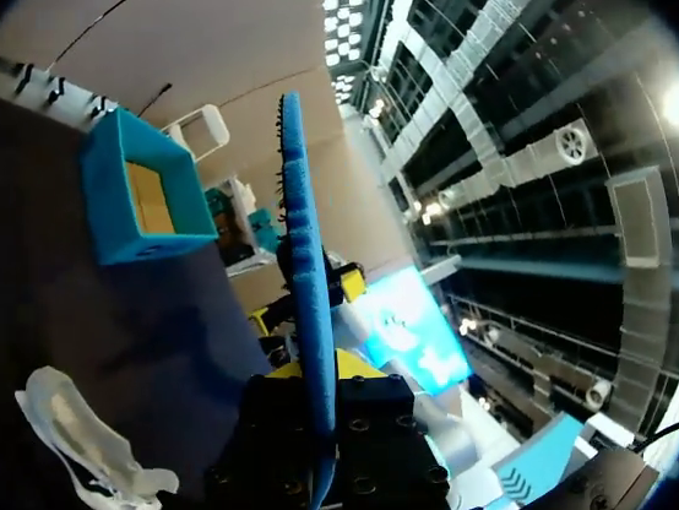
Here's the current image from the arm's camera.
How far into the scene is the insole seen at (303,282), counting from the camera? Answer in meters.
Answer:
0.067 m
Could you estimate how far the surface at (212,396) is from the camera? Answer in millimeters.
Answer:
541 mm
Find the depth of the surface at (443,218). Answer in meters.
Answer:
6.890 m
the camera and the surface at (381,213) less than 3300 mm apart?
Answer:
yes
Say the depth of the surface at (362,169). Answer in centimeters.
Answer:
261.6 cm
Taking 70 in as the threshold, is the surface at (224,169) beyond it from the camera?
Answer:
yes
